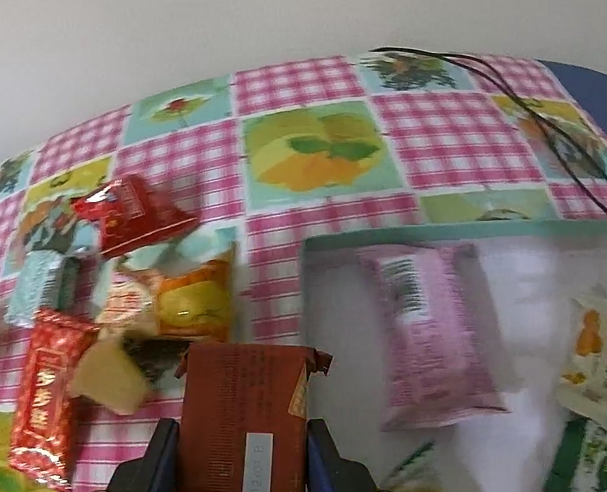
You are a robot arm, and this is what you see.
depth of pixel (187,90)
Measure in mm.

Roughly 391 millimetres from the viewpoint.

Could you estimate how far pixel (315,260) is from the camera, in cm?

23.1 centimetres, roughly.

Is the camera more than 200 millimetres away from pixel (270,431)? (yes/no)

No.

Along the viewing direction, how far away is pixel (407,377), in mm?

Looks like 167 millimetres.

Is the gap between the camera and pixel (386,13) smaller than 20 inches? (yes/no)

Yes.

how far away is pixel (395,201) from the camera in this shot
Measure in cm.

Somewhere near 27.1 centimetres.

